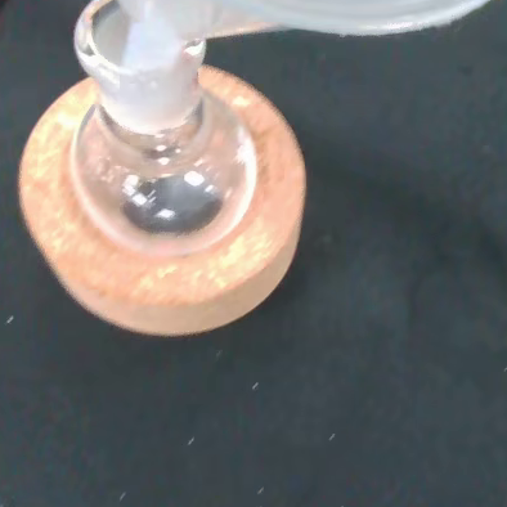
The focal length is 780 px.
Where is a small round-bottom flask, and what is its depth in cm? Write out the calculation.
Location: (164, 164)
Opposite edges: (83, 122), (247, 129)
Size in the image = sqrt((247 - 83)^2 + (129 - 122)^2) = 164 px
True size: about 4.4 cm
Depth = focal length * true size / size in the image = 780 * 4.4 / 164 = 20.9 cm
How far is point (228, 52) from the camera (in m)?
0.27
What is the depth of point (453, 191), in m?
0.27
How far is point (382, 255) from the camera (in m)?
0.25
